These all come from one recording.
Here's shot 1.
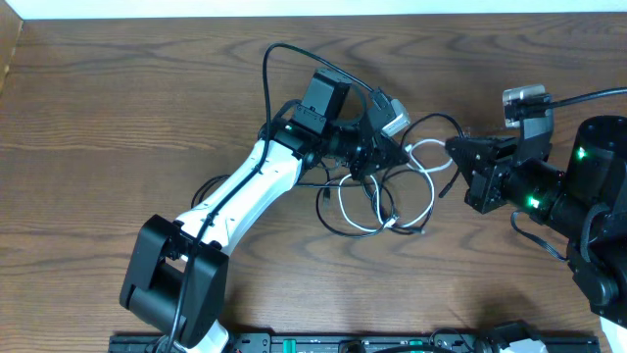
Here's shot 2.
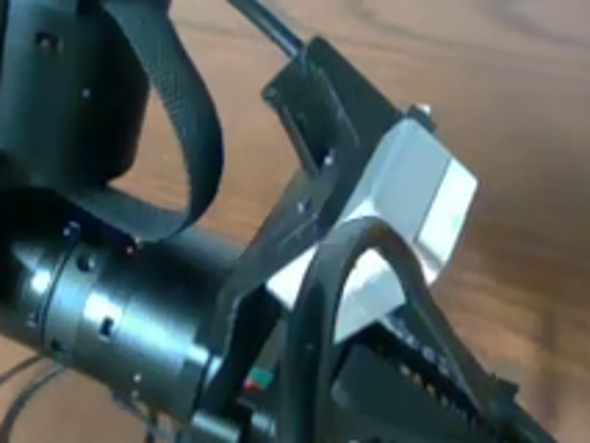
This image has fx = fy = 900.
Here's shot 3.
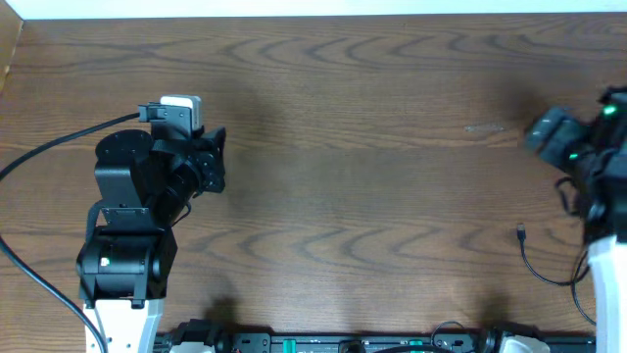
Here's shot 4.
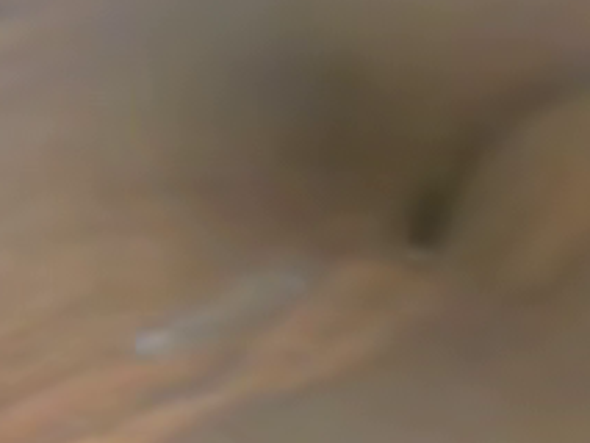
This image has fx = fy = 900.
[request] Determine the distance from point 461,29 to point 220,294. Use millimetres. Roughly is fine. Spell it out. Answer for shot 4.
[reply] one hundred seventy millimetres
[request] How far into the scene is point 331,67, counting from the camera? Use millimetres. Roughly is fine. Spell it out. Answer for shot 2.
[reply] two hundred twenty-seven millimetres
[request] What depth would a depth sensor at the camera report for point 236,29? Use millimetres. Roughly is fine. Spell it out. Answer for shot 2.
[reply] seven hundred forty millimetres
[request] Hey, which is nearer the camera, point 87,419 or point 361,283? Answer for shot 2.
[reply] point 361,283
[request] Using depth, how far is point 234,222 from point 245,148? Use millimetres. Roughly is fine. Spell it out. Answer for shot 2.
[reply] sixty-five millimetres
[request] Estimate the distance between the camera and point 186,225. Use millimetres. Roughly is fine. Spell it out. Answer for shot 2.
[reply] two hundred sixty-eight millimetres
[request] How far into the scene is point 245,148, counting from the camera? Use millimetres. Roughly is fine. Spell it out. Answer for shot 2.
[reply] six hundred sixty-three millimetres
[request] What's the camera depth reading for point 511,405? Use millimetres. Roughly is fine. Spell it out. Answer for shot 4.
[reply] three hundred fifty-eight millimetres
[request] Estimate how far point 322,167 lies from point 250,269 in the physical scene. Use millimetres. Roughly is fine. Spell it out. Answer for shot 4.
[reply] fifty-eight millimetres
